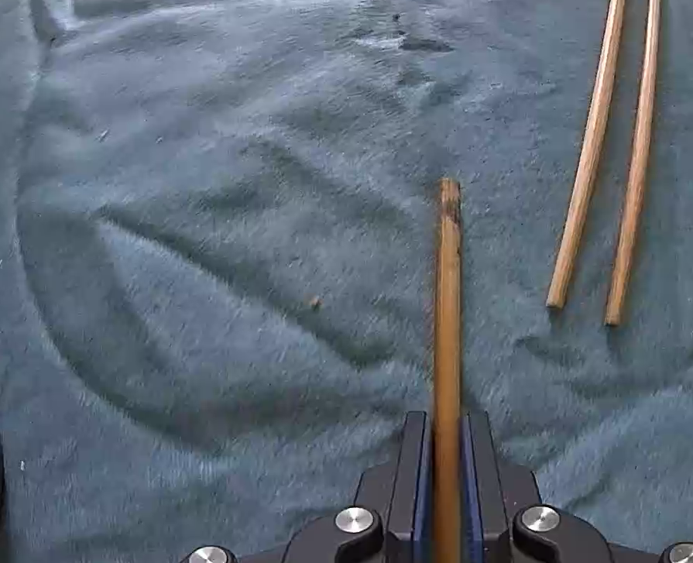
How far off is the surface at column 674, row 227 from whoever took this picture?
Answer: ~14.6 cm.
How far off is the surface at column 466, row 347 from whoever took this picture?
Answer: ~13.2 cm.
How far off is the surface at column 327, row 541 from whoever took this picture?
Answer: ~6.8 cm.
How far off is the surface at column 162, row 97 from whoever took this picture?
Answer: ~16.3 cm.
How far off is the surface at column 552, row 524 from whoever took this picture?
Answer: ~6.4 cm.
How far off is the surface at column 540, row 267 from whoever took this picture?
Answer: ~14.0 cm.
